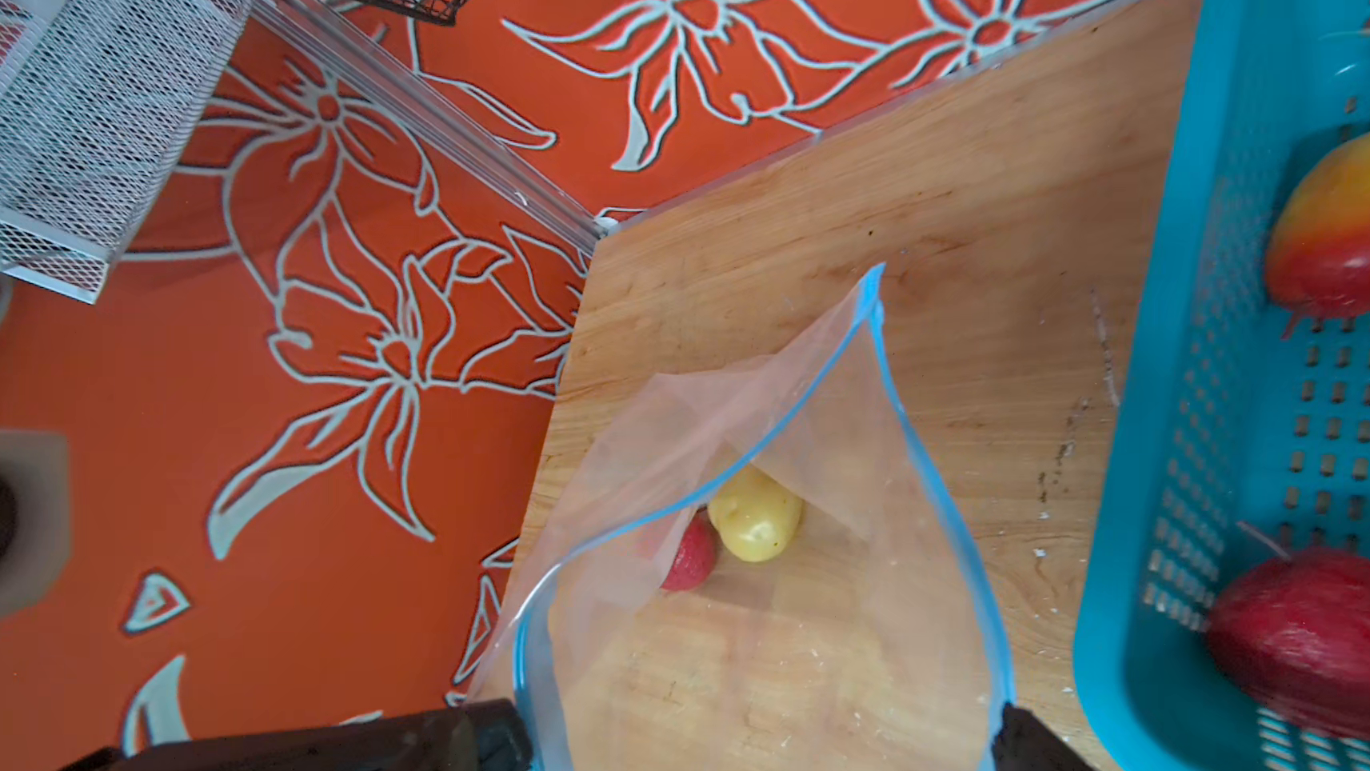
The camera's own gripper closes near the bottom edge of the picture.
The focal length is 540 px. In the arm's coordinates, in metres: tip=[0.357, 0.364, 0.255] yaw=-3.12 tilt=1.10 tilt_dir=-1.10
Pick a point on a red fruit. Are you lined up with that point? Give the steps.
Red fruit: pixel (1328, 635)
Going straight down, the gripper lands at: (1052, 721)
Error right in the image ≈ 0.099 m
Error up in the image ≈ 0.024 m
Image right, in the arm's axes = (cos(yaw), sin(yaw)) = (cos(-3.12), sin(-3.12)) = (-1.000, -0.022)
Image up, in the arm's axes = (-sin(yaw), cos(yaw)) = (0.022, -1.000)
Move = error right * image right + error up * image up = 0.099 * (-1.000, -0.022) + 0.024 * (0.022, -1.000) = (-0.098, -0.026) m
Target = tip + move = (0.357, 0.364) + (-0.098, -0.026) = (0.259, 0.338) m
Distance to move = sqrt((-0.098)^2 + (-0.026)^2) = 0.101 m
Lined up (within 0.02 m)? 0.101 >= 0.02, so no
